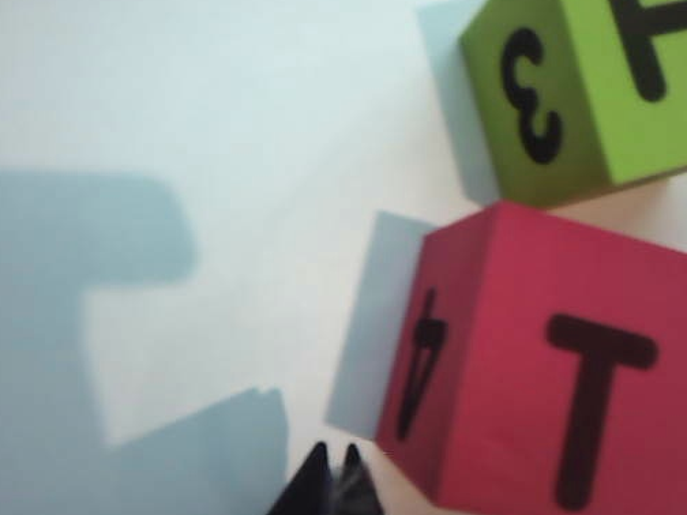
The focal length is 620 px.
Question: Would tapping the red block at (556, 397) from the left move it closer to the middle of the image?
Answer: no

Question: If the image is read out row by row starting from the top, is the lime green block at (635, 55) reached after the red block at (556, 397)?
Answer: no

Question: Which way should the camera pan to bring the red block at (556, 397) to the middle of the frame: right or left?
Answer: right

